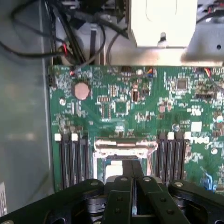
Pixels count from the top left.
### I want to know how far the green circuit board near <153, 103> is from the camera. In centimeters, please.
22.5 cm

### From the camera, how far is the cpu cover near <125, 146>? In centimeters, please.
23.4 cm

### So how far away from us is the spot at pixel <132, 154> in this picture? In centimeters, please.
23.1 cm

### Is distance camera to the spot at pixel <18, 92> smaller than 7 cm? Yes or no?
no

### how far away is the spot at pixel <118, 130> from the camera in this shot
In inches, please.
9.1 in

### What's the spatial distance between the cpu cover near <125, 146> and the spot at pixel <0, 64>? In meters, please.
0.161 m

